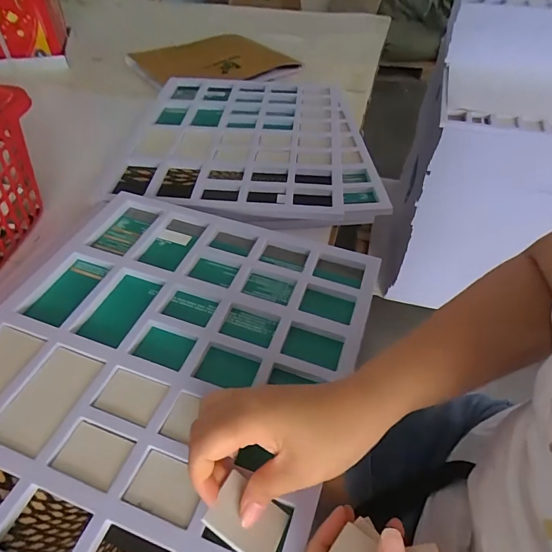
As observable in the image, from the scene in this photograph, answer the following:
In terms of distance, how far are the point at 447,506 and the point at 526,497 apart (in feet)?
0.34

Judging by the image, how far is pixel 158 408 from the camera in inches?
12.95

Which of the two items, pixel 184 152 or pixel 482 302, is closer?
pixel 482 302

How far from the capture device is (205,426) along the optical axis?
0.26 m

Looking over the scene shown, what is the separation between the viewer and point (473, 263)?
3.846 ft

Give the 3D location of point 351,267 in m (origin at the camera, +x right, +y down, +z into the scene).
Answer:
(0.087, -0.009, 0.453)

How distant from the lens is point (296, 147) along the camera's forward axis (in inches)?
24.97

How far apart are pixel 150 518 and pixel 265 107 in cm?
70.1

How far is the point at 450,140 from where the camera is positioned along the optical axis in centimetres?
85.4

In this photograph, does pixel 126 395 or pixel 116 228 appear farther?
pixel 116 228

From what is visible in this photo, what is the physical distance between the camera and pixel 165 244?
47.8 centimetres

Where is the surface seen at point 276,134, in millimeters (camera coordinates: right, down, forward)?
(0, -238, 657)

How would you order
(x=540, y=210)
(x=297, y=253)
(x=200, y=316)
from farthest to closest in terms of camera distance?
(x=540, y=210) > (x=297, y=253) > (x=200, y=316)

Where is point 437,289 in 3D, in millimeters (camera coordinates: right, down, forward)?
(511, 44, 1238)

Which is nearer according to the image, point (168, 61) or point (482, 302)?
point (482, 302)

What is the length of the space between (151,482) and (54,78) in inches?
44.88

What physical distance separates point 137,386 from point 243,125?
1.728ft

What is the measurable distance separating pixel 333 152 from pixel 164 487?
523mm

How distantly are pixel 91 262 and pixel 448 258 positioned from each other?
3.313ft

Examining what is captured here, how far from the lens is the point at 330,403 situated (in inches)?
10.00

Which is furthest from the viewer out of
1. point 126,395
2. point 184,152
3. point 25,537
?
point 184,152

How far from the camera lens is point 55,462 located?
29.9 centimetres

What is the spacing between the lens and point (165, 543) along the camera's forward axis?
0.860 feet
